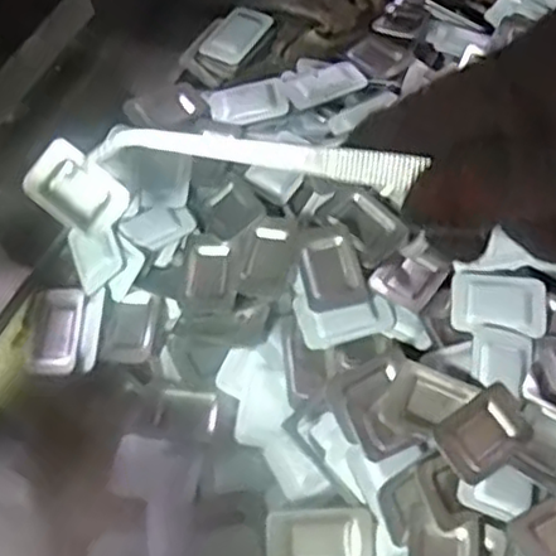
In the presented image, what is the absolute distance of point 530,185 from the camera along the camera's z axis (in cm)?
27.9

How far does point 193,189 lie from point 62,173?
75 mm

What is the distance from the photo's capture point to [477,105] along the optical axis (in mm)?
279

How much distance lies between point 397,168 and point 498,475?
0.411ft

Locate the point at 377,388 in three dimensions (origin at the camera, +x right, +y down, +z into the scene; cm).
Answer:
(4.1, 4.6, 33.6)

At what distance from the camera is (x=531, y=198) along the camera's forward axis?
28.1cm

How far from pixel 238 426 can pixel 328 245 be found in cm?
8.8

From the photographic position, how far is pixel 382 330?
1.149 ft

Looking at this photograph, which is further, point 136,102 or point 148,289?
point 136,102

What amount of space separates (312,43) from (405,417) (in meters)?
0.198

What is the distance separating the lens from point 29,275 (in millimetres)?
384

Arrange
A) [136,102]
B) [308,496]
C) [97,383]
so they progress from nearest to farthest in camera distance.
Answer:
[308,496]
[97,383]
[136,102]

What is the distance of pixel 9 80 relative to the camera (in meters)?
0.361

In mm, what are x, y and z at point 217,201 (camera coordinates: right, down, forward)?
(-30, -38, 391)

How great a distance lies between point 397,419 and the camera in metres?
0.328

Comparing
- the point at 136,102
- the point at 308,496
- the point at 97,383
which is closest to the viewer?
the point at 308,496

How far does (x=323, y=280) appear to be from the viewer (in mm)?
353

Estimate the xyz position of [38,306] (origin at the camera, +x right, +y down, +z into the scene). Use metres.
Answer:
(-0.113, 0.014, 0.383)

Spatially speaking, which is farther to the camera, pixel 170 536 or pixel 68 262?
pixel 68 262

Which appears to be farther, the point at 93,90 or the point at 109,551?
the point at 93,90

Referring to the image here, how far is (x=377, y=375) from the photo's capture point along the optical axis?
33.9cm

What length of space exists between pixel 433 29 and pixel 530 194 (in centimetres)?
19.9

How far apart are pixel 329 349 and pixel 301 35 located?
167mm
